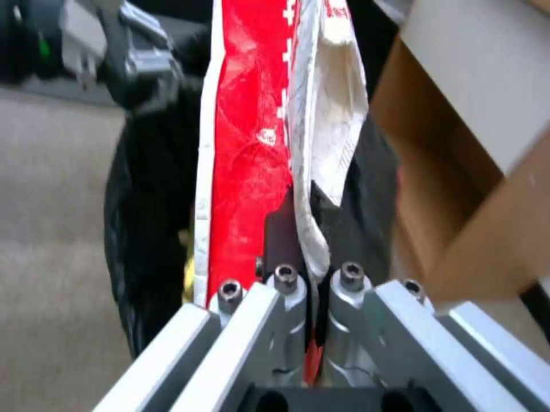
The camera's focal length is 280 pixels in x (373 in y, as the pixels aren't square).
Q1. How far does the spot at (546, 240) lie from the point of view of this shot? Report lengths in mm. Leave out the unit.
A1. 540

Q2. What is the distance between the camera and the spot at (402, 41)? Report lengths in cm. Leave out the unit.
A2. 66.9

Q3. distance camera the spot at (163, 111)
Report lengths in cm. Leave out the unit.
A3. 27.9

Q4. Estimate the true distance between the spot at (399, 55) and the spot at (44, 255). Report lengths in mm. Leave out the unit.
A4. 825

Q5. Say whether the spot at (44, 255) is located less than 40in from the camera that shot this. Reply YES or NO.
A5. YES.

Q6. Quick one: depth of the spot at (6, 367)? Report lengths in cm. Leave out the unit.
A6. 40.0

